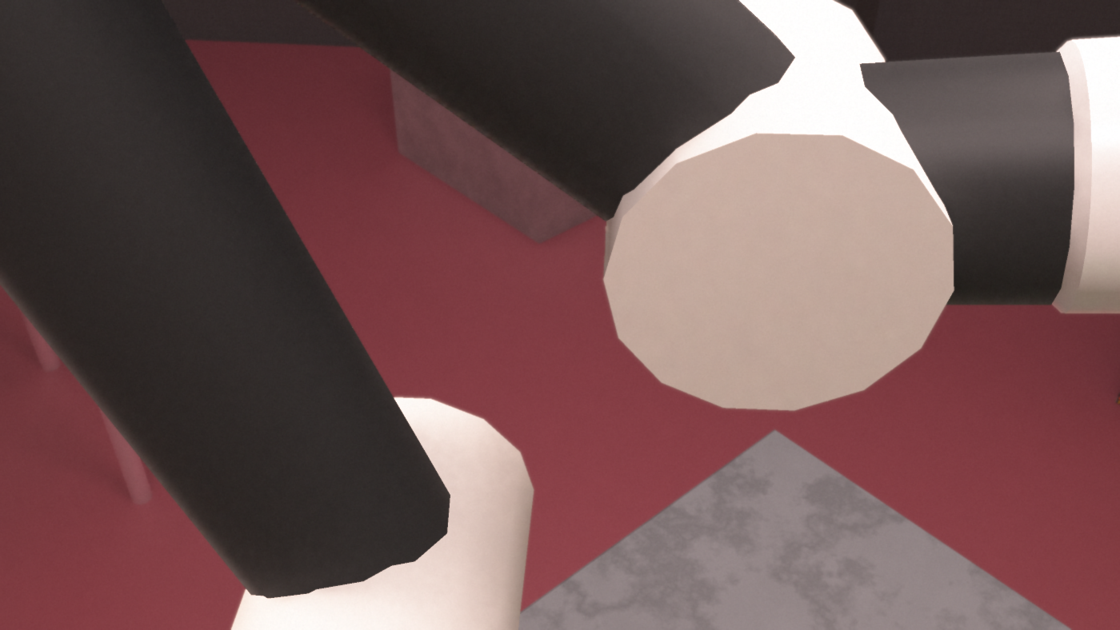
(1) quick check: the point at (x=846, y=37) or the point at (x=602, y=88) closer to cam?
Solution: The point at (x=602, y=88)
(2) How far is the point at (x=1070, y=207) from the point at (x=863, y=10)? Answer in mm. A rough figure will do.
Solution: 2087 mm
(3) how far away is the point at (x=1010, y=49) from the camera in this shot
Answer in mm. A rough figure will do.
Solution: 2638 mm
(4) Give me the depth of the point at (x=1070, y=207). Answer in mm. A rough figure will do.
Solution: 234 mm
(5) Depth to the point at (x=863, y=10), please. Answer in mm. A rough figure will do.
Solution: 2169 mm
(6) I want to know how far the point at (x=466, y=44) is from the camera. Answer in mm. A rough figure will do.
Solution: 213 mm
